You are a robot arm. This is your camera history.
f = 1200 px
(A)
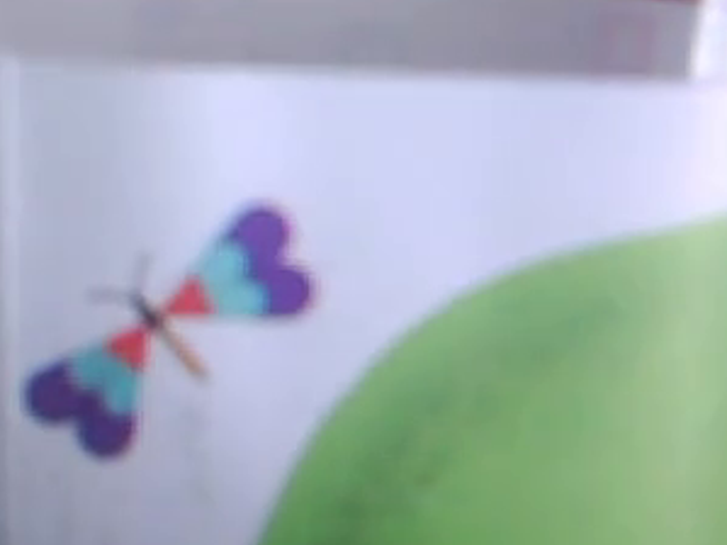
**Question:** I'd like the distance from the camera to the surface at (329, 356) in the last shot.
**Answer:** 56 mm

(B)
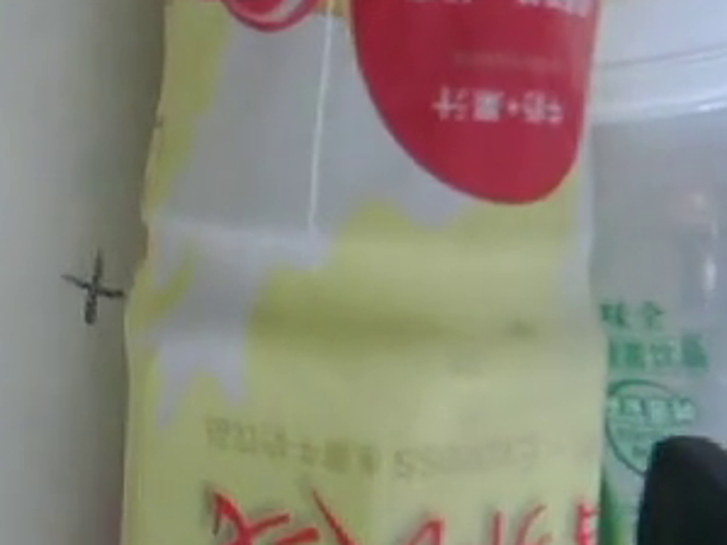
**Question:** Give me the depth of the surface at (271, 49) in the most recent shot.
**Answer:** 123 mm

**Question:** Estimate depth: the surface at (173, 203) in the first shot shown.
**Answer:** 54 mm

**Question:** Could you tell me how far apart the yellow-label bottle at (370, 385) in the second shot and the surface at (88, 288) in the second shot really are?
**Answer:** 61 mm

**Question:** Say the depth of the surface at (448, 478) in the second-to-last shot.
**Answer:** 57 mm

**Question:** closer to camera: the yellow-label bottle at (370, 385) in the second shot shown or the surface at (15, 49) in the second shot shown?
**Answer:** the yellow-label bottle at (370, 385) in the second shot shown

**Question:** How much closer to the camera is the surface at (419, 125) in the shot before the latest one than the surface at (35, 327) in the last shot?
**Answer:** 111 mm

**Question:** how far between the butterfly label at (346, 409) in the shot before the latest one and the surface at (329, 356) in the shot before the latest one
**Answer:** 3 mm

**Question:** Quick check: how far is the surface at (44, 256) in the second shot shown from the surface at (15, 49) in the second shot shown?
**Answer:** 29 mm

